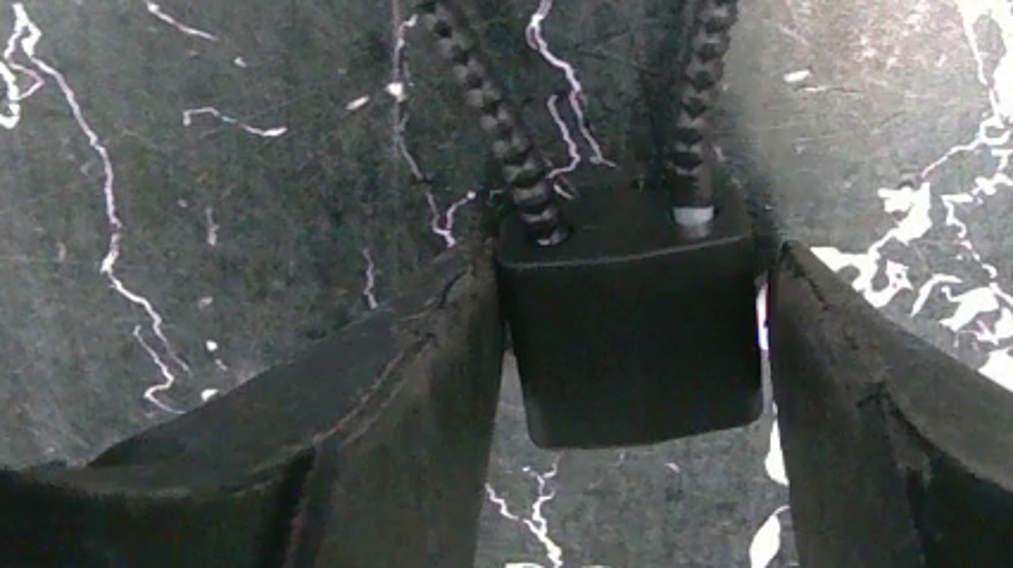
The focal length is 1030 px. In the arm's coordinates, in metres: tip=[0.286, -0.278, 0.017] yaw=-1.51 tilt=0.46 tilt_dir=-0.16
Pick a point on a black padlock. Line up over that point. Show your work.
Black padlock: at (626, 300)
Going straight down, the gripper lands at: (630, 260)
Error right in the picture ≈ -0.002 m
Error up in the picture ≈ 0.001 m
Picture right, in the arm's axes = (cos(yaw), sin(yaw)) = (cos(-1.51), sin(-1.51)) = (0.061, -0.998)
Picture up, in the arm's axes = (-sin(yaw), cos(yaw)) = (0.998, 0.061)
Move = error right * picture right + error up * picture up = -0.002 * (0.061, -0.998) + 0.001 * (0.998, 0.061) = (0.001, 0.002) m
Goal = tip + move = (0.286, -0.278) + (0.001, 0.002) = (0.287, -0.276) m
Distance to move = sqrt(0.001^2 + 0.002^2) = 0.002 m
Already lined up (within 0.02 m)? 0.002 < 0.02, so yes
